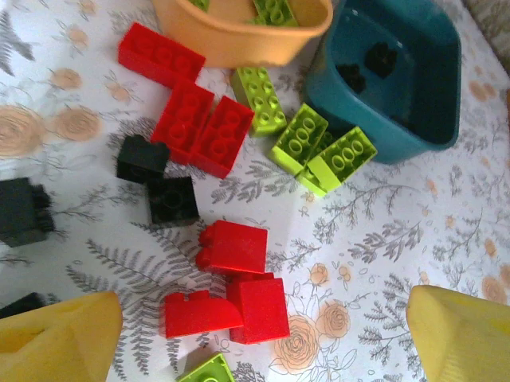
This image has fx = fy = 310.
**I need the dark teal tub located at (406, 111) at the orange tub located at (218, 33). Do I move it left or right in the picture?**
Left

**With respect to the camera, is the orange tub located at (218, 33) moved farther or closer when it's brought to the dark teal tub located at (406, 111)?**
Farther

**With respect to the image's vertical axis, is the dark teal tub located at (406, 111) displaced down or up from the orange tub located at (218, 33)?**
Down

